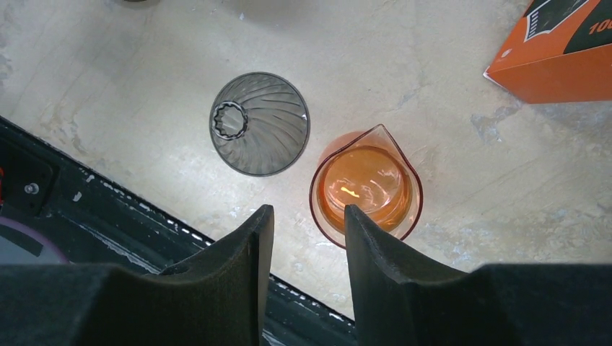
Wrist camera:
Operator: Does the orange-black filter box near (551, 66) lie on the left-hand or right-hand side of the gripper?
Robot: right
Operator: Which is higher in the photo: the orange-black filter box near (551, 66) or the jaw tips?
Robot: the orange-black filter box near (551, 66)
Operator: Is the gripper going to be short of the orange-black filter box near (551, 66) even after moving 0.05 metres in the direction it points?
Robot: yes
